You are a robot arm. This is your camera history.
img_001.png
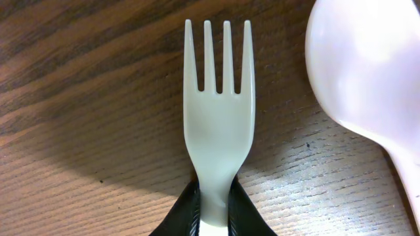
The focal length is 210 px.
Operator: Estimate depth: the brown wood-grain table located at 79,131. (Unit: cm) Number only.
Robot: 9.0
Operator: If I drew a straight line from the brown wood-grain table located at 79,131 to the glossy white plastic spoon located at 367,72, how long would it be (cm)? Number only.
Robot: 11.1
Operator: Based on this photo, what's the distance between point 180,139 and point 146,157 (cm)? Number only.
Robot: 1.8
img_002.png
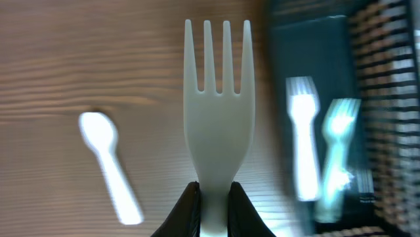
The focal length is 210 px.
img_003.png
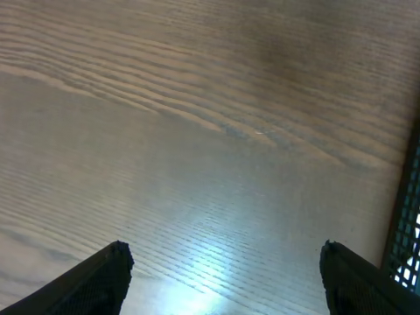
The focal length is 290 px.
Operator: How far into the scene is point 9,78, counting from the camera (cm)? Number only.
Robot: 35.8
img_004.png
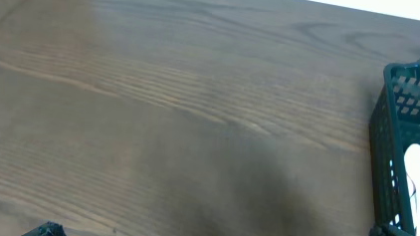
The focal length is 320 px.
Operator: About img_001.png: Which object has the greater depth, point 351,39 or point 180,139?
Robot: point 180,139
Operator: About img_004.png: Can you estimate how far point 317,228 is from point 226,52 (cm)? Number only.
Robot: 30.8
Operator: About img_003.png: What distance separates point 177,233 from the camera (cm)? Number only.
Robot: 32.3
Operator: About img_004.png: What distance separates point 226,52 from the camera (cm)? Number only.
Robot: 53.1
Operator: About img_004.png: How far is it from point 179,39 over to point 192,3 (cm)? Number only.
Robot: 11.2
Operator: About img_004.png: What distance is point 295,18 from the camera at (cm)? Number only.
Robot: 59.2
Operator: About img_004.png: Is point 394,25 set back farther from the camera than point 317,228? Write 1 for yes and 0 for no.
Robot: 1
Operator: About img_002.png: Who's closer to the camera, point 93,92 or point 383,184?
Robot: point 383,184
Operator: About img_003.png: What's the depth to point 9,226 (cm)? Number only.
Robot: 35.9
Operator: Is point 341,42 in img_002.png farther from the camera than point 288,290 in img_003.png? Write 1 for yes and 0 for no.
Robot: 0
